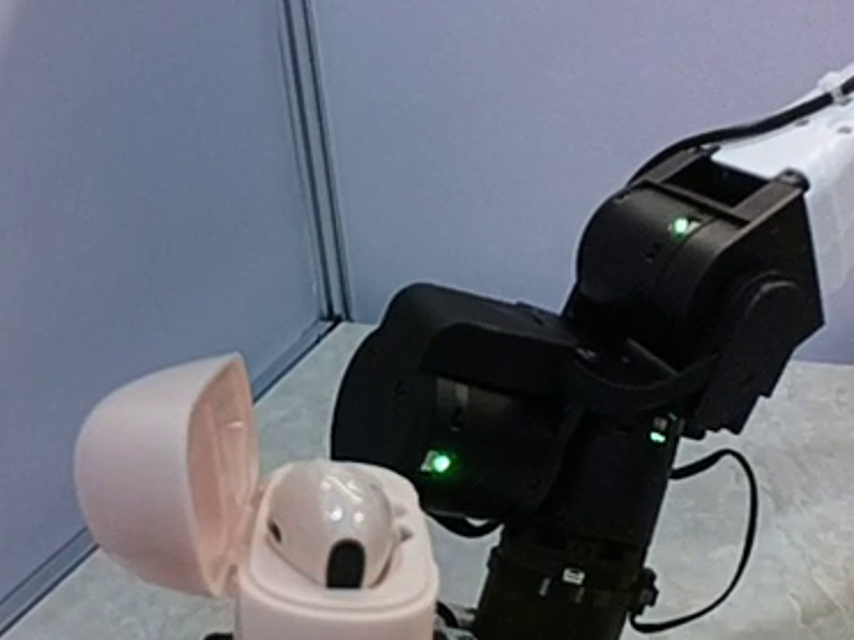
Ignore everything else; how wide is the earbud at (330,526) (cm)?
Approximately 1.2 centimetres.
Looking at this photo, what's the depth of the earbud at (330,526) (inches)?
Roughly 2.8 inches from the viewpoint.
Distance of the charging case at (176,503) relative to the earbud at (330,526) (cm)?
Best guess: 1.5 centimetres.
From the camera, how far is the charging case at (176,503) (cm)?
It's 6.9 centimetres away.
